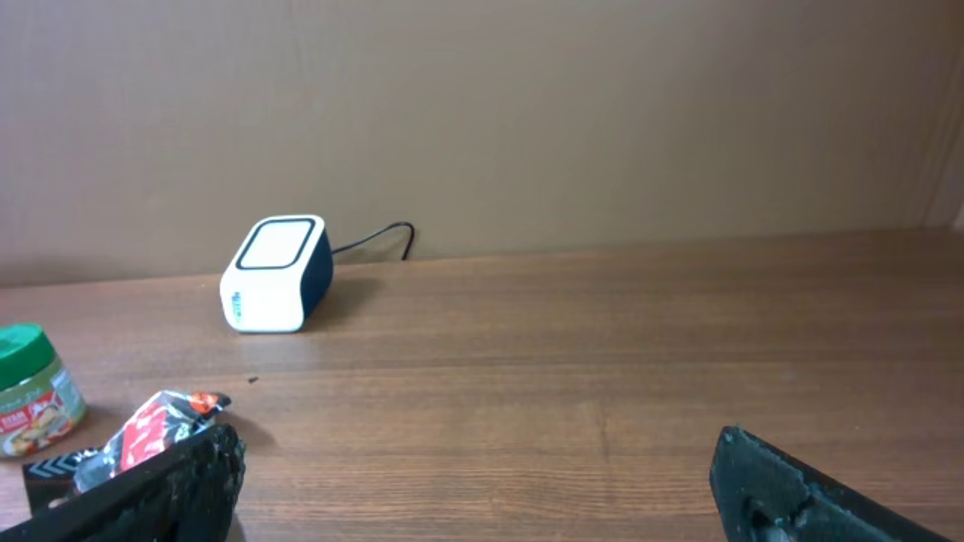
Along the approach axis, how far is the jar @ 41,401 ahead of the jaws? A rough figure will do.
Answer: 0.22 m
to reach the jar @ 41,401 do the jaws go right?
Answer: no
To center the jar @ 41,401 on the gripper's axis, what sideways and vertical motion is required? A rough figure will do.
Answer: 0.34 m to the left and 0.17 m down
